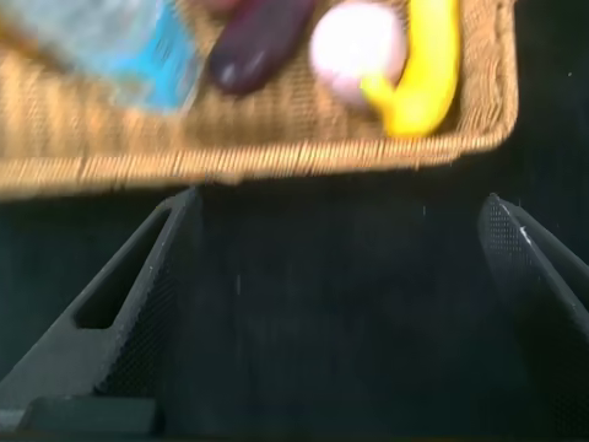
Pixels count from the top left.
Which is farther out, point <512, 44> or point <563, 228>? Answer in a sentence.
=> Point <563, 228> sits farther back.
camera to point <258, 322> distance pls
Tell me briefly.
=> Close to 30.1 cm.
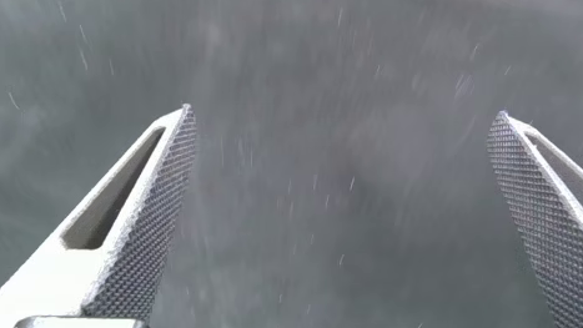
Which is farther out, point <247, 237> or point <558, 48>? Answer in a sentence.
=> Point <558, 48> sits farther back.
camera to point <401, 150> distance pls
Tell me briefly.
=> Close to 25.3 cm.
